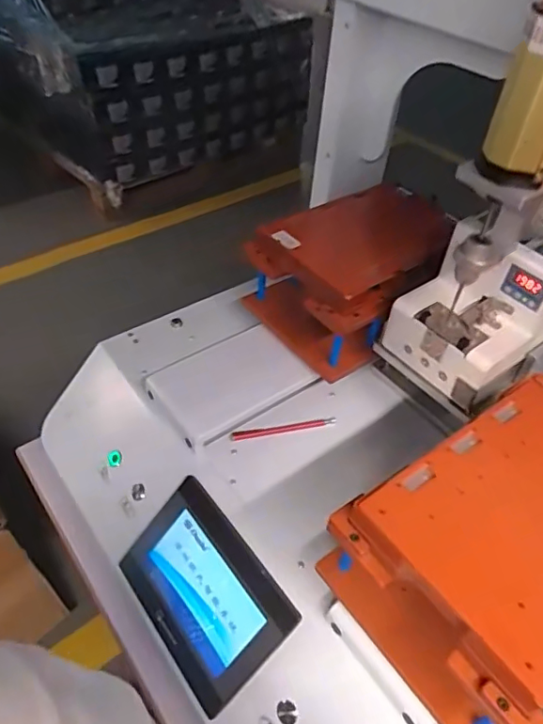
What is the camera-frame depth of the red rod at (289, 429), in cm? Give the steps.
Edges: (229, 437), (335, 421)
Physical size parallel to the image plane ≈ 13.4 cm
Apparent size = sqrt((335 - 229)^2 + (437 - 421)^2) = 107 px
Focal length ≈ 530 px
Distance = focal length * physical size / apparent size = 530 * 13.4 / 107 = 66.4 cm
